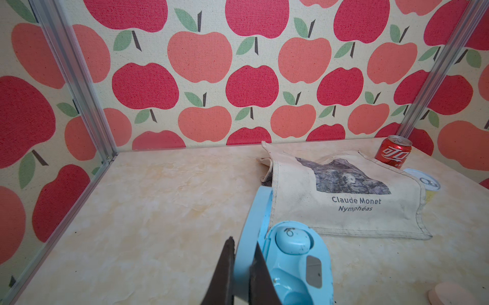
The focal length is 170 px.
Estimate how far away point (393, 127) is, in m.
0.776
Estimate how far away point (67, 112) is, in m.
0.451
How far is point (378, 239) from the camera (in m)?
0.361
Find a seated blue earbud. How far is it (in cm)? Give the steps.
Position in the image: (290, 240)
Edges: (292, 254), (293, 228)
Apparent span = √((293 − 292)² + (254 − 228)²) = 26 px
True span ≈ 1.4 cm
Depth = focal length × true span ÷ apparent span = 170 × 1.4 ÷ 26 = 9.2 cm
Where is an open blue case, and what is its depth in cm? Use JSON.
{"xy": [298, 264], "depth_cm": 9.0}
